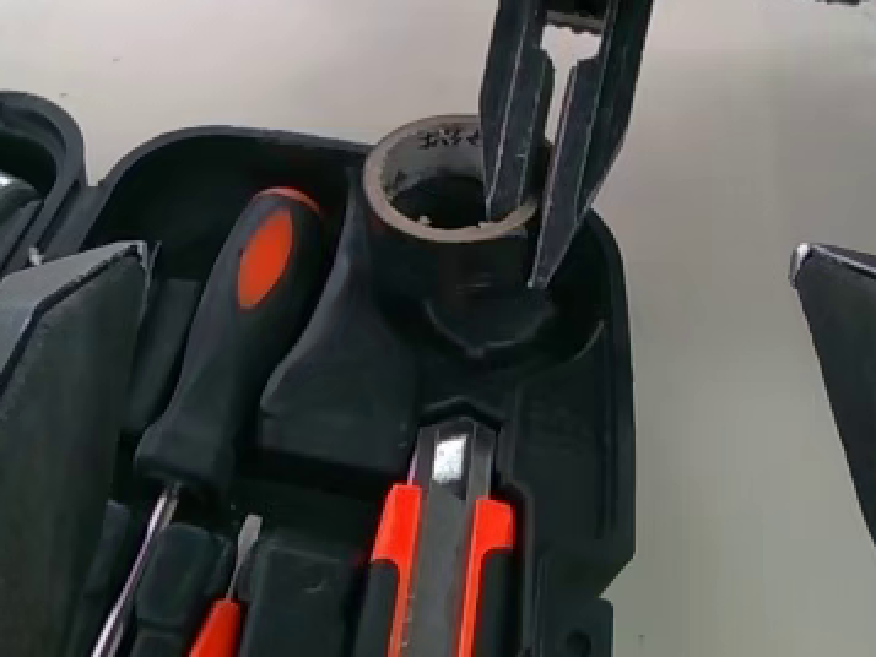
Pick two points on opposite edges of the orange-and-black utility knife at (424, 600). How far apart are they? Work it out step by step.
Real size ≈ 2.9 cm
Endpoints: (366, 589), (508, 617)
Apparent size = √((508 - 366)² + (617 - 589)²) = 145 px
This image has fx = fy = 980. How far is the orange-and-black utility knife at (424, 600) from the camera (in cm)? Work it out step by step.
Depth = focal length × real size / apparent size = 980 × 2.9 / 145 = 19.6 cm
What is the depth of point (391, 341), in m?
0.235
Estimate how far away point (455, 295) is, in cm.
24.1
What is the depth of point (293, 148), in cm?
27.2
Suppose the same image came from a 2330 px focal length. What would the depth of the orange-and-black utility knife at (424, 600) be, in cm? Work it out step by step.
Depth = focal length × real size / apparent size = 2330 × 2.9 / 145 = 46.6 cm
